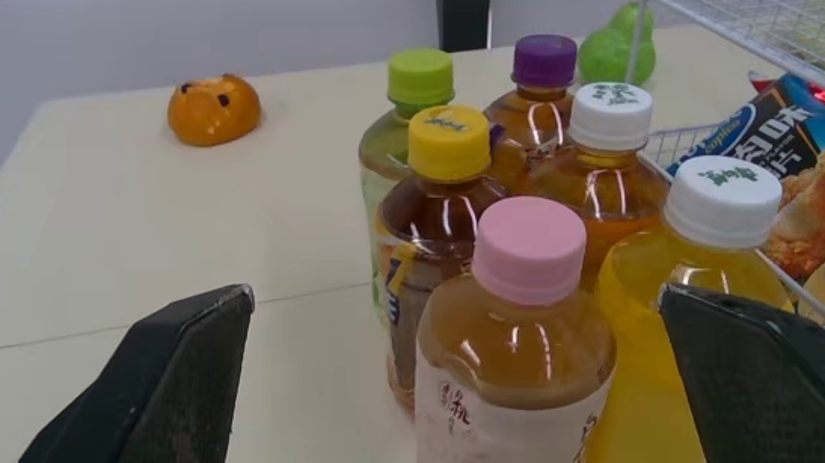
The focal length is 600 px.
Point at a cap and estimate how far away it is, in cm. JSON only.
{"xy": [530, 245], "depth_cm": 15.7}
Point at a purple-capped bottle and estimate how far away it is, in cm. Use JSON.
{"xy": [530, 116], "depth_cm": 28.9}
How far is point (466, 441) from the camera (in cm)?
18.4
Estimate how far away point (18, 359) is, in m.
0.340
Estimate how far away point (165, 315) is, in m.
0.081
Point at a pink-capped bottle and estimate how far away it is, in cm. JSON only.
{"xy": [516, 347], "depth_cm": 16.9}
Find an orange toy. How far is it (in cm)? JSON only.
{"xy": [214, 110], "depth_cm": 53.3}
